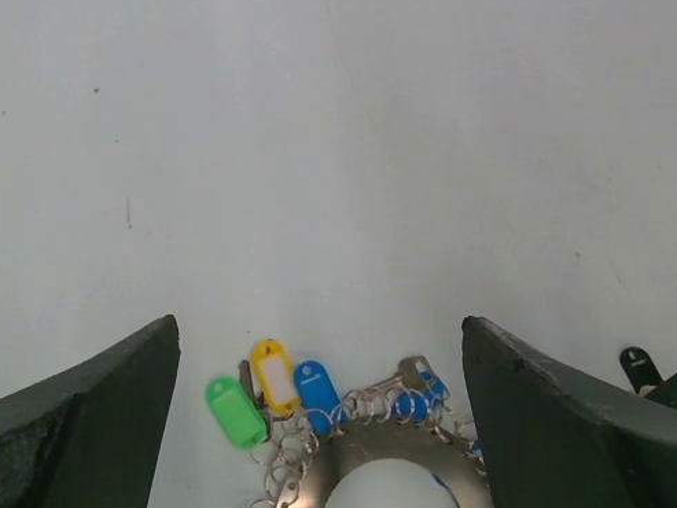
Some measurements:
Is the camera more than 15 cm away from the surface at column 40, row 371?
yes
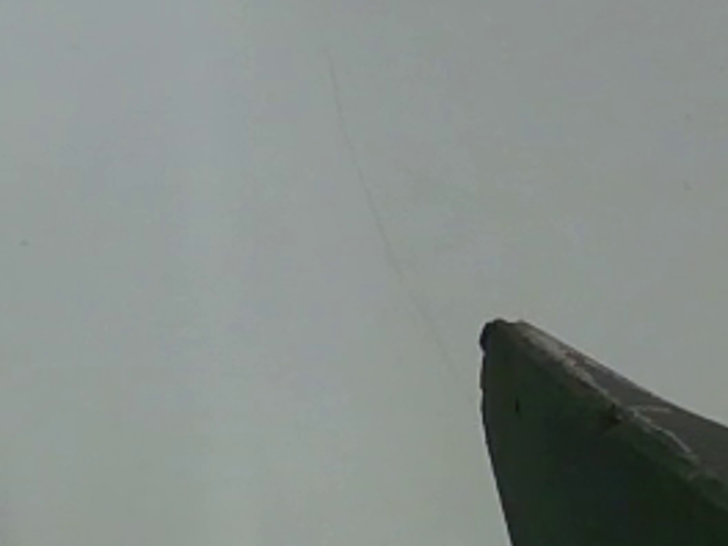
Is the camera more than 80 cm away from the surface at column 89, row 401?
no
